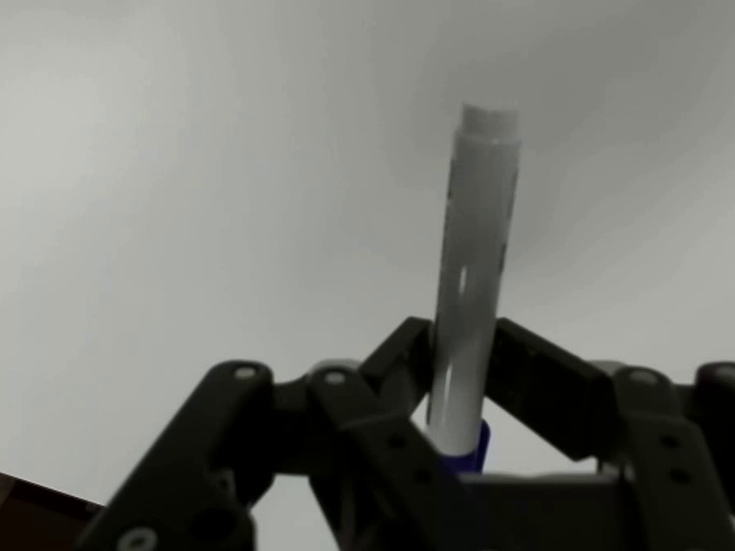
<question>Compared with the spot at pixel column 160, row 338, is the pen near column 471, row 281 closer to the camera?</question>
<answer>yep</answer>
<question>Compute the norm of the vector from the pen near column 471, row 281 to the spot at pixel column 160, row 338. A rough figure will do.</question>
<answer>290 mm</answer>
<question>what is distance of the spot at pixel column 118, row 385 to the camera
A rough figure will do.</question>
<answer>422 mm</answer>
<question>Can you see whether the spot at pixel column 634, row 6 or the spot at pixel column 134, row 448 is farther from the camera?</question>
<answer>the spot at pixel column 134, row 448</answer>
<question>Would you say the spot at pixel column 385, row 148 is behind the spot at pixel column 189, row 488, depth-wise, from the camera's view?</question>
<answer>yep</answer>
<question>Checking: how far is the spot at pixel column 587, row 192 from my camera right now? A rough figure will do.</question>
<answer>299 mm</answer>
